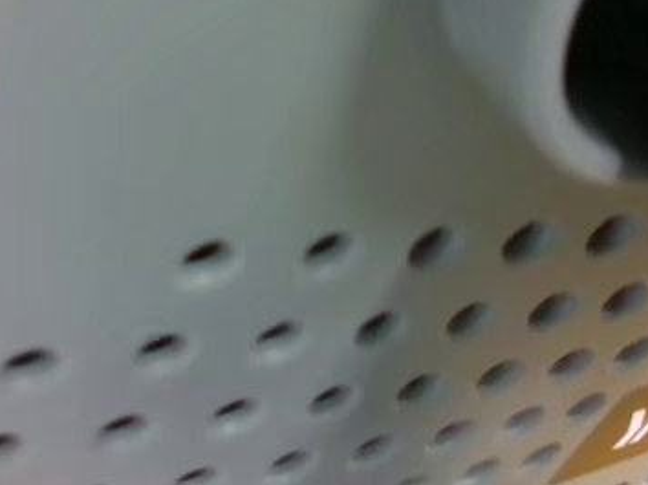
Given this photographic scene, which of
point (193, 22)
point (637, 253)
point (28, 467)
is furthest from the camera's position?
point (637, 253)

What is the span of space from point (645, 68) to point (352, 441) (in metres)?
0.055

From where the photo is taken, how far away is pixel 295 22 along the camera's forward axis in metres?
0.063

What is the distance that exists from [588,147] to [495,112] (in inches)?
0.42

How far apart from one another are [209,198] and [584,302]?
0.052m

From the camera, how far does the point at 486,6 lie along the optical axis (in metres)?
0.063

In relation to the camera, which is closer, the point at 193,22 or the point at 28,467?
the point at 193,22

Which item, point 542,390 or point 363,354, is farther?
point 542,390

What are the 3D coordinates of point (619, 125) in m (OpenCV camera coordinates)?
(0.019, -0.008, 0.073)

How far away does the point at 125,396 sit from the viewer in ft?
0.283

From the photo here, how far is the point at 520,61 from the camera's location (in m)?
0.063

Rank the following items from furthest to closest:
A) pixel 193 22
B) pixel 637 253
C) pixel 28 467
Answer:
pixel 637 253, pixel 28 467, pixel 193 22

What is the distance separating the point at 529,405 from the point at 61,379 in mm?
63

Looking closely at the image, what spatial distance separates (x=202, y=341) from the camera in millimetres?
85

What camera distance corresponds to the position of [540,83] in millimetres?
64

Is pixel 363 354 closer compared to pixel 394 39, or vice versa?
pixel 394 39

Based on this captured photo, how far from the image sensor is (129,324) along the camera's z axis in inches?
3.11

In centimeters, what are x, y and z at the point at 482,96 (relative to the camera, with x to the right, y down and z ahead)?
(1.1, -1.0, 7.7)

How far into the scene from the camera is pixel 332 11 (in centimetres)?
6.4

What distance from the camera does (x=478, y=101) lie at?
78mm

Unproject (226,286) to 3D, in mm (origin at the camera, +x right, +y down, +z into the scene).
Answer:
(-7, 3, 81)
